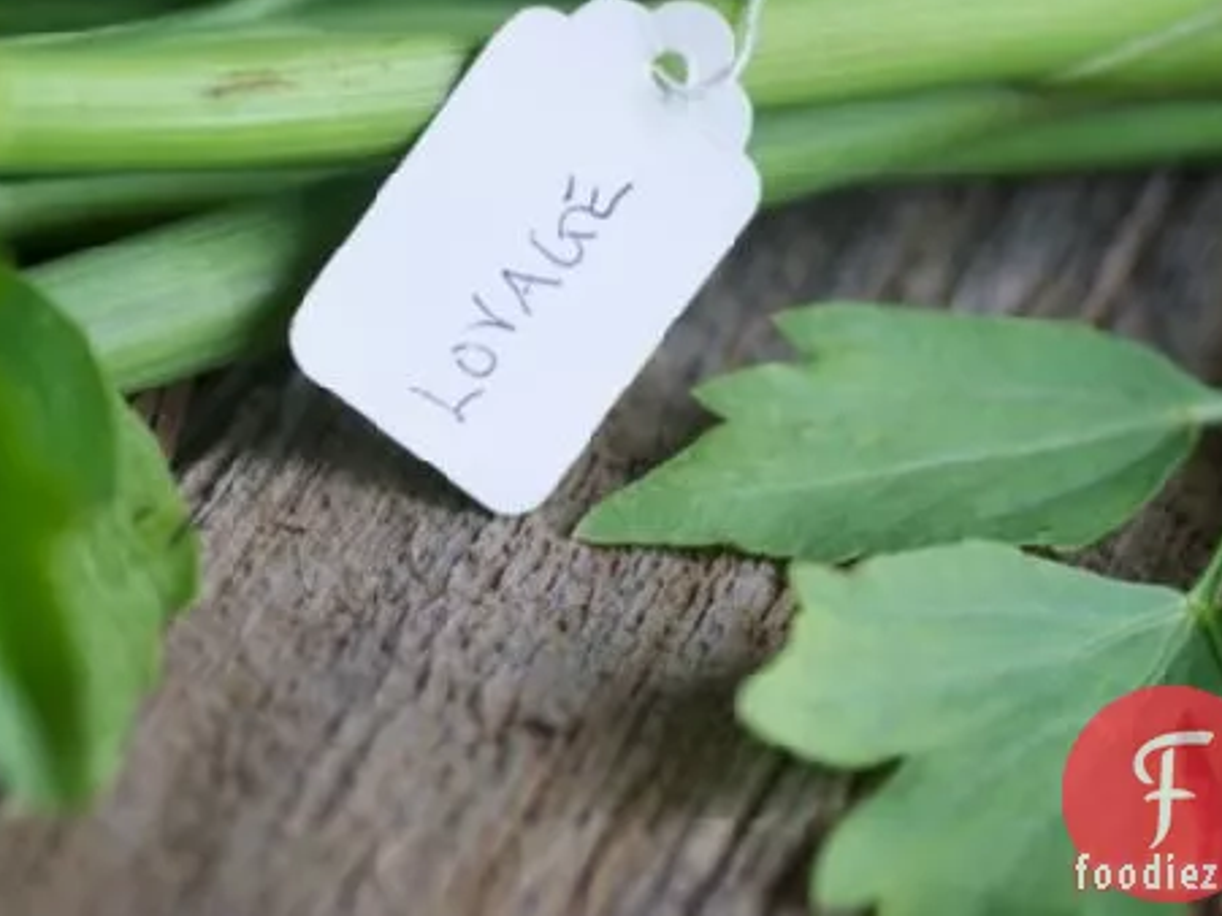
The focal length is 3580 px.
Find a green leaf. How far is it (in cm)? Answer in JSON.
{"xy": [925, 440], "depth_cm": 29.0}
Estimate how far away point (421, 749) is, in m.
0.272
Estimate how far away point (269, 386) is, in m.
0.305
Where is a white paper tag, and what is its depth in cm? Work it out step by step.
Position in the image: (535, 247)
Edges: (399, 443), (703, 9)
Size in pixels = √((703 − 399)² + (443 − 9)²) = 530 px
True size ≈ 4.3 cm
Depth = focal length × true size / size in pixels = 3580 × 4.3 / 530 = 29.0 cm
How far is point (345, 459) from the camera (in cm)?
29.7
